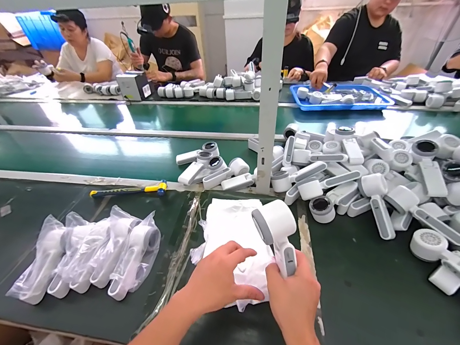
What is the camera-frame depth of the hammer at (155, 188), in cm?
70.2
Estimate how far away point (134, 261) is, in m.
0.473
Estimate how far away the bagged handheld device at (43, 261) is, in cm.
48.6
